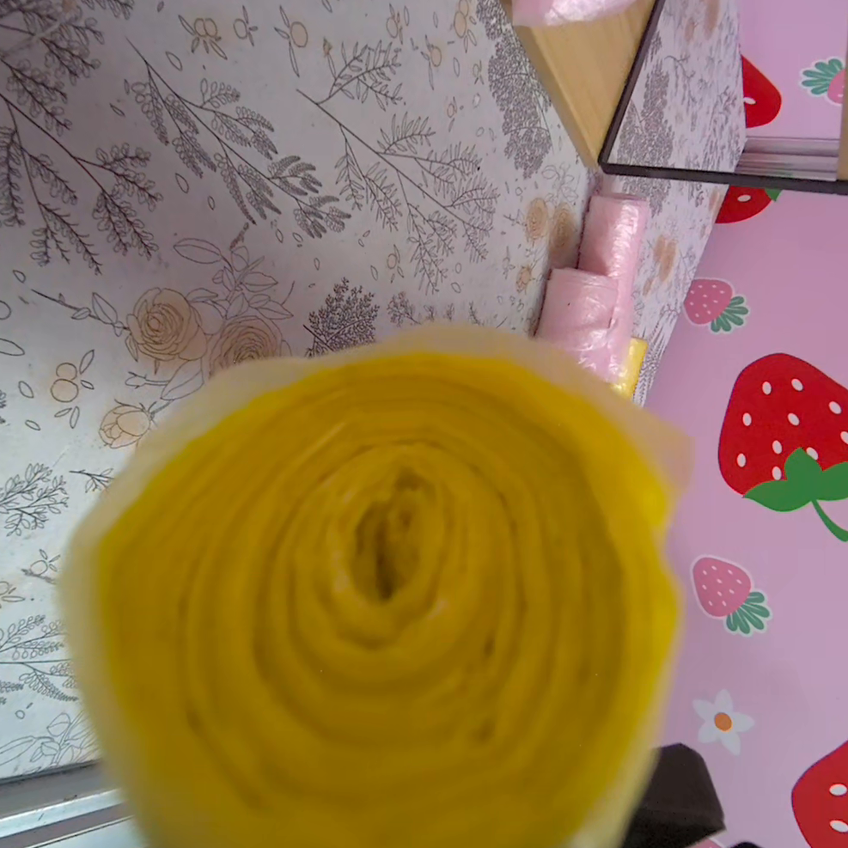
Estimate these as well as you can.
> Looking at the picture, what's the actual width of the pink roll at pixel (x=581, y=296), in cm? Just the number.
5.2
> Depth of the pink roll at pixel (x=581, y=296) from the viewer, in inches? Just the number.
16.5
